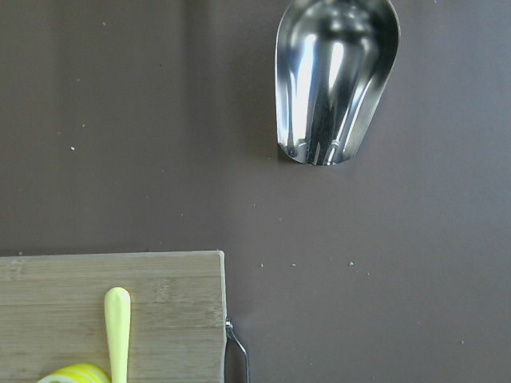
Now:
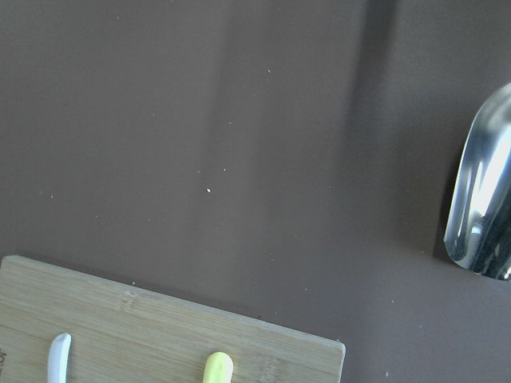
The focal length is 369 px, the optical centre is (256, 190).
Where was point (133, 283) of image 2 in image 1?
[20, 253]
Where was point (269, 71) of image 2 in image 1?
[104, 24]
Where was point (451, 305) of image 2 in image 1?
[299, 195]
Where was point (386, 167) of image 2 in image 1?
[226, 93]
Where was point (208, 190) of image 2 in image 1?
[73, 148]
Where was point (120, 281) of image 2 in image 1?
[6, 255]
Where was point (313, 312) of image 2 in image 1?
[192, 232]
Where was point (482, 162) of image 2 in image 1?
[293, 74]
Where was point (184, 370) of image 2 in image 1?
[87, 314]
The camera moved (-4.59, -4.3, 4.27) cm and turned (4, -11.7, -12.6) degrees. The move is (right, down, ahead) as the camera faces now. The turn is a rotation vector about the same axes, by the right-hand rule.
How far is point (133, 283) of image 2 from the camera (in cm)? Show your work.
In image 1: (20, 253)
Lens distortion: small
With the camera's turn undone = (20, 253) rotated by (-4, 11.7, 12.6) degrees = (103, 231)
Parallax in y = 231 − 283 = -52 px
Pixels from centre = 231 − 190 = 41 px
Depth = (focal length × move down − pixels from centre × move ahead) ÷ parallax = (369 × (-4.3) − 41 × 4.27) ÷ (-52) = (-1586.7 − 175.07) ÷ (-52) = -1761.77 ÷ (-52) = 33.9 cm
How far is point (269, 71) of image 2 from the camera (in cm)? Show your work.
In image 1: (104, 24)
Lens distortion: small
With the camera's turn undone = (104, 24) rotated by (-4, 11.7, 12.6) degrees = (222, 42)
Parallax in x = 222 − 269 = -47 px
Pixels from centre = 222 − 256 = -34 px
Depth = (focal length × move right − pixels from centre × move ahead) ÷ parallax = (369 × (-4.59) − (-34) × 4.27) ÷ (-47) = (-1693.71 − (-145.18)) ÷ (-47) = -1548.53 ÷ (-47) = 32.9 cm
